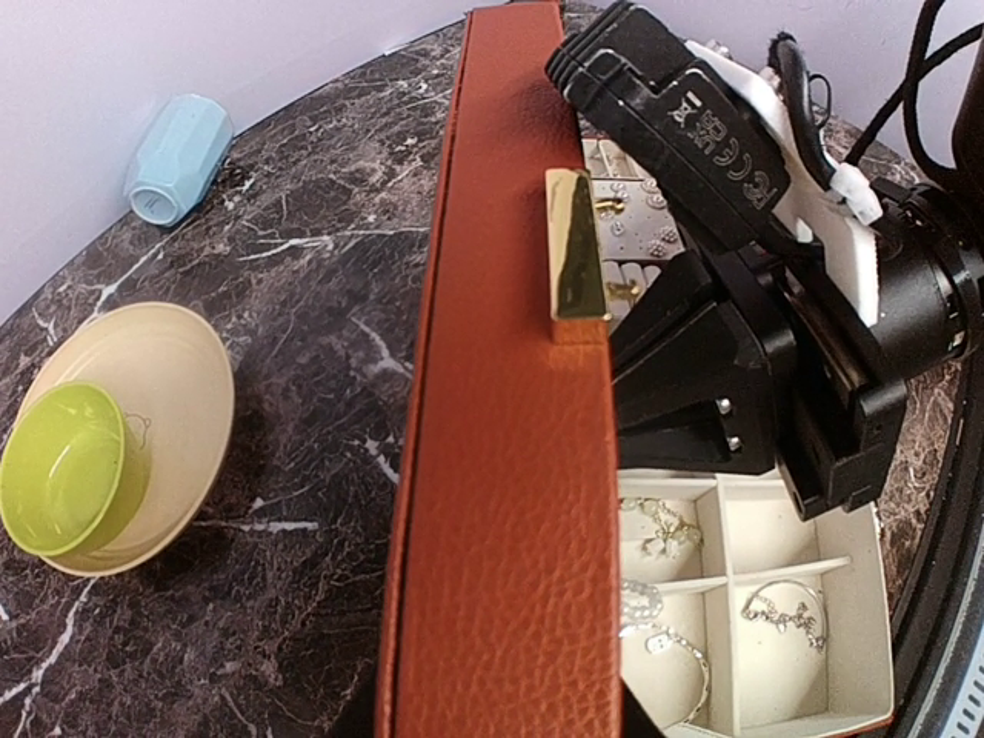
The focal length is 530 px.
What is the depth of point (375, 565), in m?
0.27
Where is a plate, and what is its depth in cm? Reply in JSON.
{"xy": [156, 354], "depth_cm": 33.1}
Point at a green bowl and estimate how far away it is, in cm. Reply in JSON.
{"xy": [73, 468], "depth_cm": 27.8}
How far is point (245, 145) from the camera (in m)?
0.47
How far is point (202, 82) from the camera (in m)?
0.43
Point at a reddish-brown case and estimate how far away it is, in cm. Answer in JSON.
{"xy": [500, 644], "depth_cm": 5.6}
